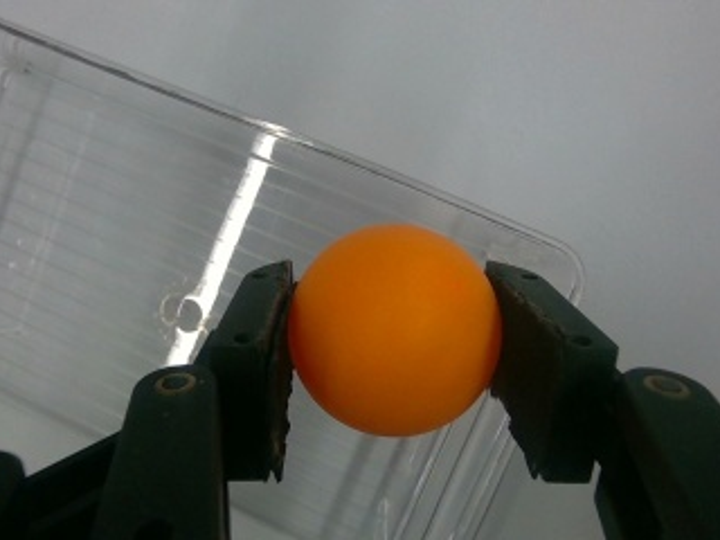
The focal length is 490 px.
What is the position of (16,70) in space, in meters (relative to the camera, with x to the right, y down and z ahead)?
(-0.163, -0.094, 0.225)

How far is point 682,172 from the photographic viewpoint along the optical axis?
0.640 ft

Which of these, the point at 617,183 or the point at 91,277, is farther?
the point at 91,277

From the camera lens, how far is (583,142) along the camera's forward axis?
19.9cm

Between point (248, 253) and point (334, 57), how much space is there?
3.63 inches

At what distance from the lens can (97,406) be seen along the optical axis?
226 mm

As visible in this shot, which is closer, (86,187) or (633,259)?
(633,259)

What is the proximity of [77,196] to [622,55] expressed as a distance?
24.3cm

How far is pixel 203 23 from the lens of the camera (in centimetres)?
21.5

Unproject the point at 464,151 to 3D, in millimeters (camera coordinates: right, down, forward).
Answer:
(43, -49, 204)

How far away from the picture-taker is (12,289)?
0.229 metres

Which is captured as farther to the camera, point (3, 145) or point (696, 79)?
point (3, 145)

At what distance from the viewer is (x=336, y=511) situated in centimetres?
21.6

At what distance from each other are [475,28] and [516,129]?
0.045 m

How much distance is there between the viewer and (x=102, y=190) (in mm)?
221

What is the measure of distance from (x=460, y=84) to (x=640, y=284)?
0.109 m

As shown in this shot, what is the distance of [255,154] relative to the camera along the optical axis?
8.38 inches
